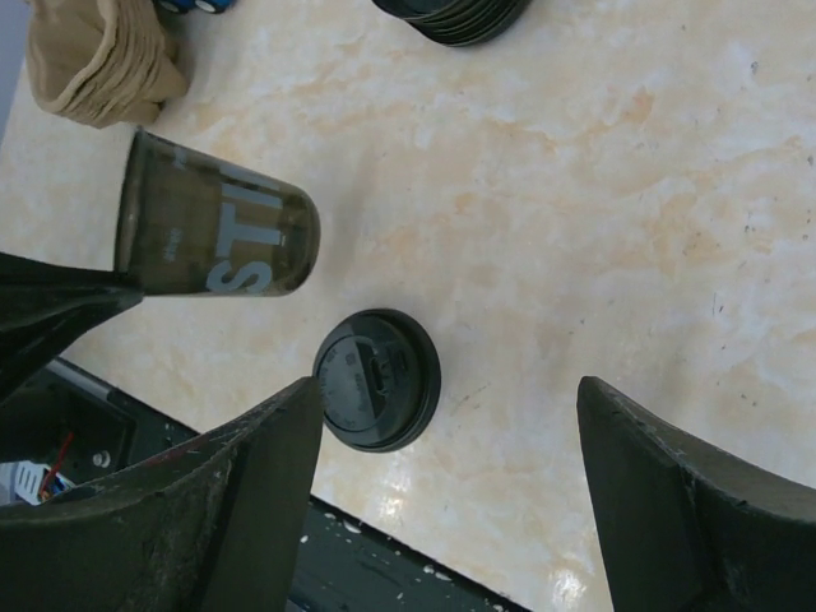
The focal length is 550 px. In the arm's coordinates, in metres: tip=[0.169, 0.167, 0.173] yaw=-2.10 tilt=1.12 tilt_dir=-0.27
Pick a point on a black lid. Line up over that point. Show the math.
Black lid: at (375, 364)
Going straight down, the gripper lands at: (593, 400)
Offset right in the image: about -0.129 m
Offset up in the image: about 0.022 m
Image right, in the arm's axes = (cos(yaw), sin(yaw)) = (cos(-2.10), sin(-2.10)) = (-0.505, -0.863)
Image up, in the arm's axes = (-sin(yaw), cos(yaw)) = (0.863, -0.505)
Move = offset right * image right + offset up * image up = -0.129 * (-0.505, -0.863) + 0.022 * (0.863, -0.505) = (0.084, 0.100) m
Goal = tip + move = (0.169, 0.167) + (0.084, 0.100) = (0.253, 0.267) m
Distance to move = sqrt(0.084^2 + 0.100^2) = 0.131 m
Lined up to begin with (within 0.02 m)? 0.131 >= 0.02, so no
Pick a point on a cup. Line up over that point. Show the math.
Cup: at (218, 236)
Going straight down, the gripper lands at: (593, 400)
Offset right in the image: about -0.151 m
Offset up in the image: about 0.075 m
Image right, in the arm's axes = (cos(yaw), sin(yaw)) = (cos(-2.10), sin(-2.10)) = (-0.505, -0.863)
Image up, in the arm's axes = (-sin(yaw), cos(yaw)) = (0.863, -0.505)
Move = offset right * image right + offset up * image up = -0.151 * (-0.505, -0.863) + 0.075 * (0.863, -0.505) = (0.141, 0.092) m
Goal = tip + move = (0.169, 0.167) + (0.141, 0.092) = (0.310, 0.259) m
Distance to move = sqrt(0.141^2 + 0.092^2) = 0.168 m
Lined up to begin with (within 0.02 m)? 0.168 >= 0.02, so no
